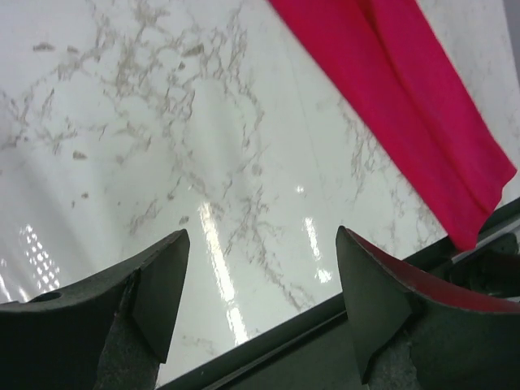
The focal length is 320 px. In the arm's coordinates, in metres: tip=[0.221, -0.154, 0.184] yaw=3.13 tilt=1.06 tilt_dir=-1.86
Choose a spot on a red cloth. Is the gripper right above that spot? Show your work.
Red cloth: at (378, 49)
Spot straight below the gripper: (182, 235)
Offset right in the image: about 0.252 m
Offset up in the image: about 0.249 m
Image right, in the arm's axes = (cos(yaw), sin(yaw)) = (cos(3.13), sin(3.13)) = (-1.000, 0.012)
Image up, in the arm's axes = (-sin(yaw), cos(yaw)) = (-0.012, -1.000)
Move = offset right * image right + offset up * image up = 0.252 * (-1.000, 0.012) + 0.249 * (-0.012, -1.000) = (-0.255, -0.246) m
New position = tip + move = (0.221, -0.154) + (-0.255, -0.246) = (-0.034, -0.400) m
Length of the move = sqrt((-0.255)^2 + (-0.246)^2) = 0.354 m
Lined up (within 0.02 m)? 0.354 >= 0.02, so no
